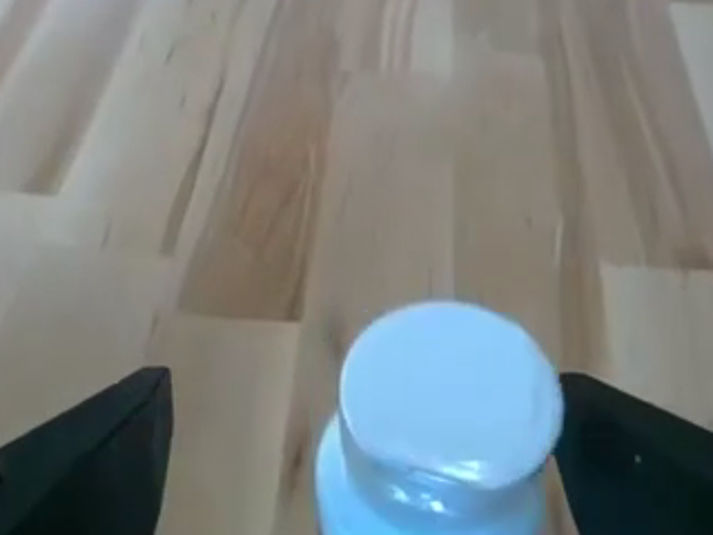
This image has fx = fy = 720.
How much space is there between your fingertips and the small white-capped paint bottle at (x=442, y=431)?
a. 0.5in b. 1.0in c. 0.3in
b.
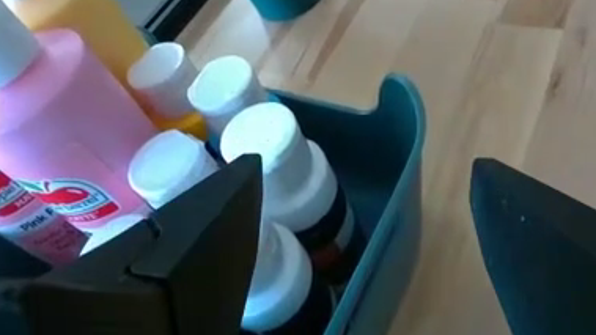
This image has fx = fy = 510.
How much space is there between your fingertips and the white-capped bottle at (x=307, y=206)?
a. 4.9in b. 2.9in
b.
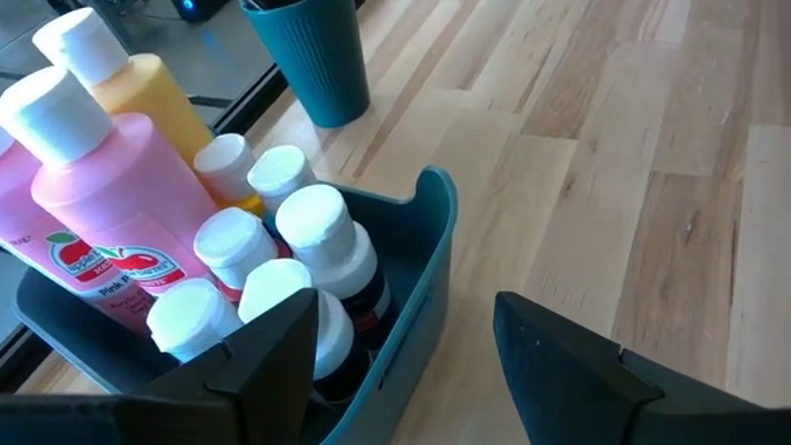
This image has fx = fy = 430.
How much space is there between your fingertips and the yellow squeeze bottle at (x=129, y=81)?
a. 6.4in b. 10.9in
a.
